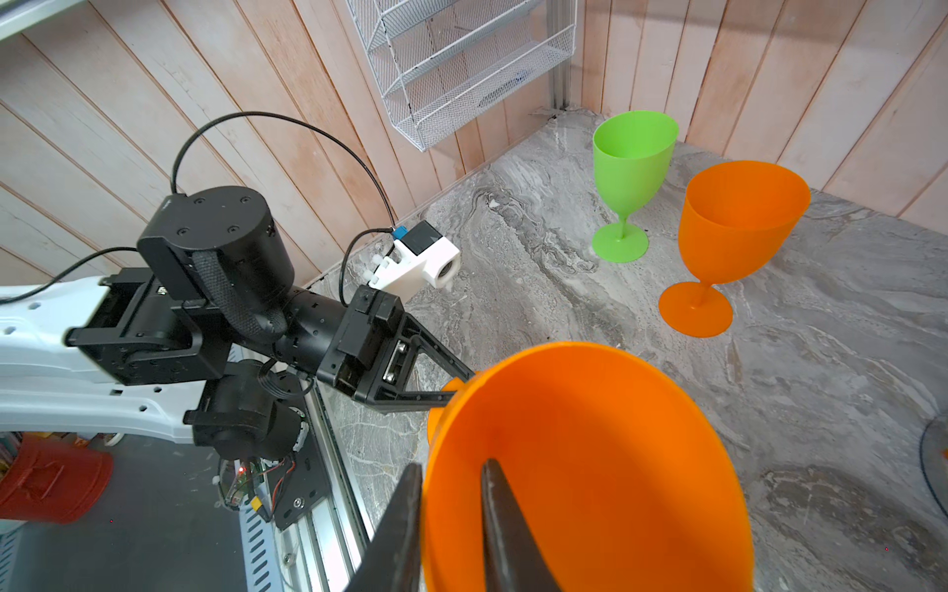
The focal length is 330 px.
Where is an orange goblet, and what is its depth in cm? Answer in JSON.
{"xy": [745, 200], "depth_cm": 31.3}
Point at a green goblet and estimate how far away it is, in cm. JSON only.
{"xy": [633, 142], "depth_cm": 40.2}
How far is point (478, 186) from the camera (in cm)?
65.6
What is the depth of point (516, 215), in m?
0.581
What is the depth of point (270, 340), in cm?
23.7
